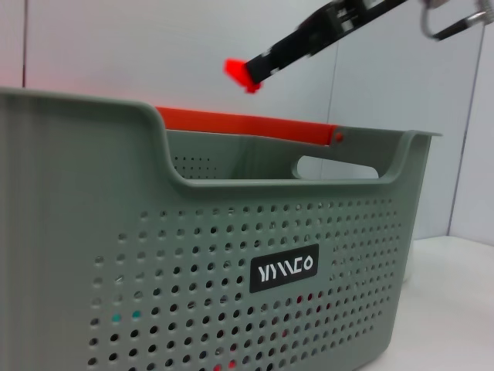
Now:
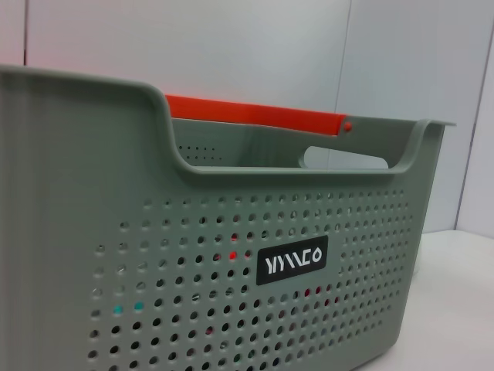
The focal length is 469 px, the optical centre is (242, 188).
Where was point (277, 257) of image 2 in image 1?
[269, 266]
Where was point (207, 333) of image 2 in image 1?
[202, 340]
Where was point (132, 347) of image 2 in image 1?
[130, 354]
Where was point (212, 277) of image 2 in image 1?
[207, 285]
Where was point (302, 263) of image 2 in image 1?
[293, 271]
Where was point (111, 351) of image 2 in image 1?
[110, 358]
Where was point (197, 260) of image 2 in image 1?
[192, 270]
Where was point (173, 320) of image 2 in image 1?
[169, 327]
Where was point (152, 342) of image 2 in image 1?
[149, 349]
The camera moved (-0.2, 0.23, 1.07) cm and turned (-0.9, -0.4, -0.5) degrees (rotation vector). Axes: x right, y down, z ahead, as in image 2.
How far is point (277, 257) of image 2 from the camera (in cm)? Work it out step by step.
Same point in image 1: (269, 266)
Lens distortion: small
With the camera's turn undone = (269, 266) rotated by (0.9, 0.4, 0.5) degrees = (272, 259)
Shift in x = 272 − 277 = -5 px, too small to triangulate
Estimated depth ≈ 27.1 cm
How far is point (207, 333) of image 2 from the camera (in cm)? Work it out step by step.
Same point in image 1: (202, 340)
Lens distortion: small
With the camera's turn undone = (202, 340) rotated by (0.9, 0.4, 0.5) degrees = (204, 331)
Shift in x = 204 − 207 = -3 px, too small to triangulate
Estimated depth ≈ 25.4 cm
